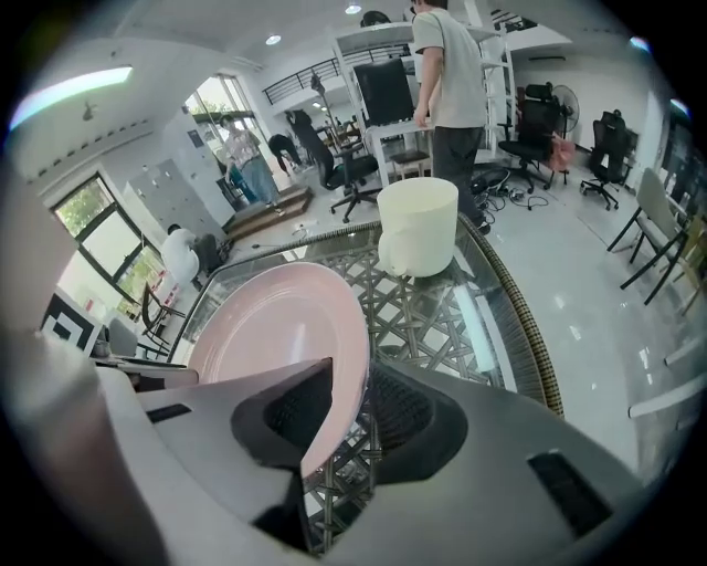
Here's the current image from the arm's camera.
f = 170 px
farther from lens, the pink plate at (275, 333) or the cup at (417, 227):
The pink plate.
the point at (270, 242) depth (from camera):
191.5cm.
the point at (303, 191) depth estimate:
227.5cm.
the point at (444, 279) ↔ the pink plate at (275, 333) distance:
20.6cm.
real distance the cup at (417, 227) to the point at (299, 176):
360.4cm.
